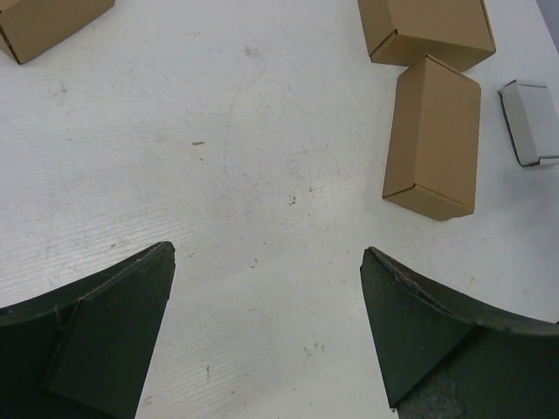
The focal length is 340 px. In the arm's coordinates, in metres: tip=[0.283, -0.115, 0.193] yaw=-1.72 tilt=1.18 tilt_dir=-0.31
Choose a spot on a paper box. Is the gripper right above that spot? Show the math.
Paper box: pixel (33, 25)
Going straight down, the gripper lands at: (199, 279)
Offset right in the picture ≈ -0.153 m
Offset up in the picture ≈ 0.192 m
Picture right, in the arm's axes = (cos(yaw), sin(yaw)) = (cos(-1.72), sin(-1.72)) = (-0.149, -0.989)
Picture up, in the arm's axes = (-sin(yaw), cos(yaw)) = (0.989, -0.149)
Move = offset right · picture right + offset up · picture up = -0.153 · (-0.149, -0.989) + 0.192 · (0.989, -0.149) = (0.213, 0.123) m
Target = tip + move = (0.283, -0.115) + (0.213, 0.123) = (0.496, 0.008) m
Length of the move = √(0.213² + 0.123²) = 0.246 m
Lined up (within 0.02 m)? 0.246 ≥ 0.02, so no
